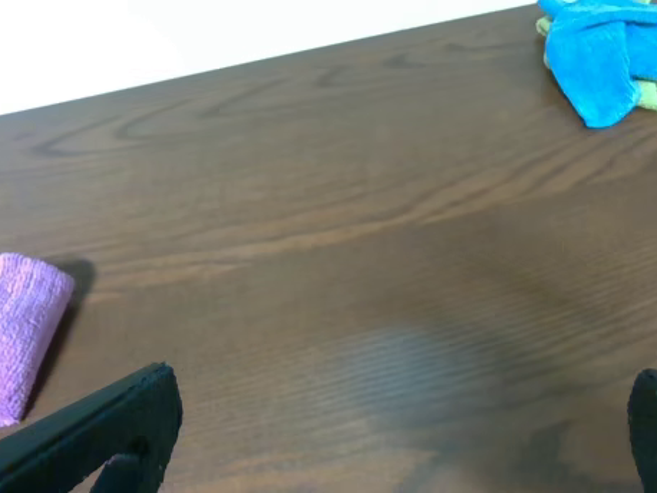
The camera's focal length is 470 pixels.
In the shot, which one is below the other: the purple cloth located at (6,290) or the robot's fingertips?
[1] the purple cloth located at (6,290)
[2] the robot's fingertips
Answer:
2
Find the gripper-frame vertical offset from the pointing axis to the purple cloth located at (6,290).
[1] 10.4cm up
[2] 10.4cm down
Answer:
2
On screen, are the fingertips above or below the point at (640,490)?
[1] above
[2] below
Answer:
1
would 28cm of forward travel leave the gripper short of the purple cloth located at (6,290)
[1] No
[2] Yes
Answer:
1
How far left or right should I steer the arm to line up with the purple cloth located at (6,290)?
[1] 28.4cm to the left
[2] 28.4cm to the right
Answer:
1
